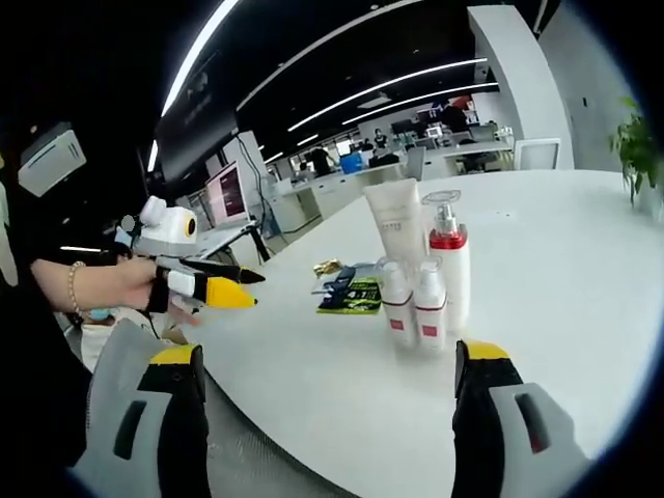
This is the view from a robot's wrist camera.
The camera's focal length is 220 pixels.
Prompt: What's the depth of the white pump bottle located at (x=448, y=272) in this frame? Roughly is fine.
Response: 8 in

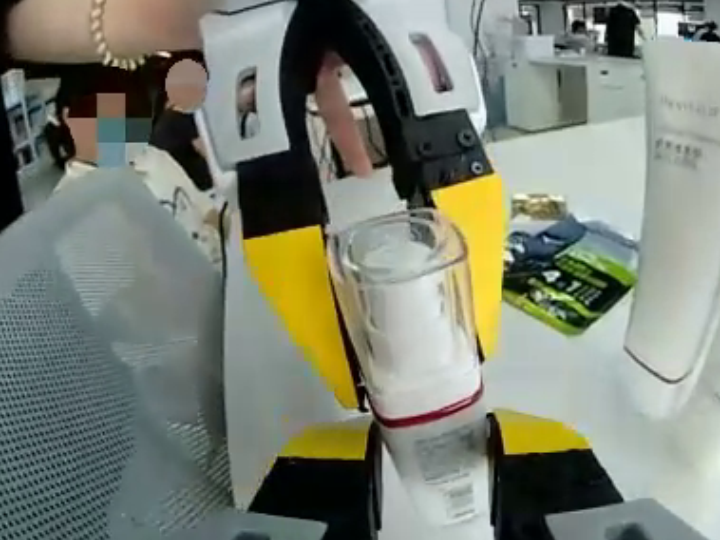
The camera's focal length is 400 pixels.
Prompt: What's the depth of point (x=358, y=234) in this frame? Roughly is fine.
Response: 4 in

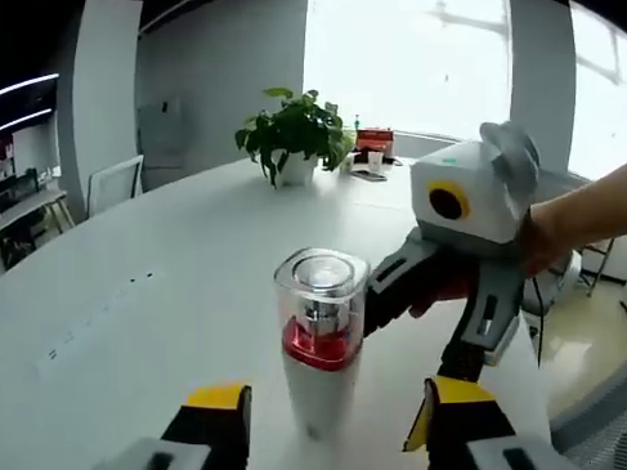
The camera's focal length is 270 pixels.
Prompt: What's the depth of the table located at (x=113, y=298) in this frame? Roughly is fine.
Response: 14 in

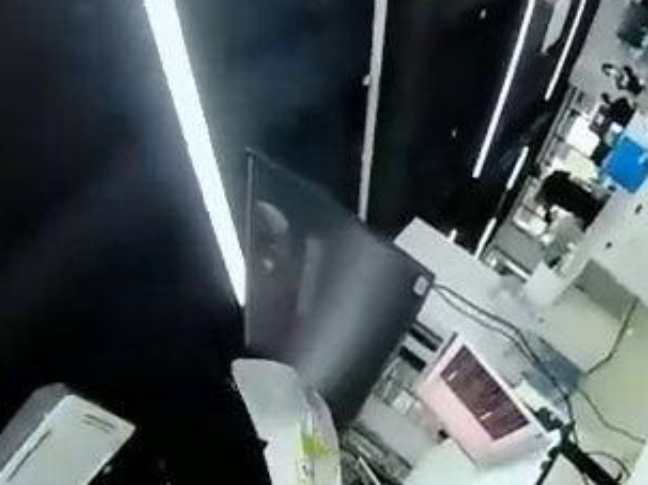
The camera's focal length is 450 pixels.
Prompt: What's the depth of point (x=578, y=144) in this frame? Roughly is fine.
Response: 204 in

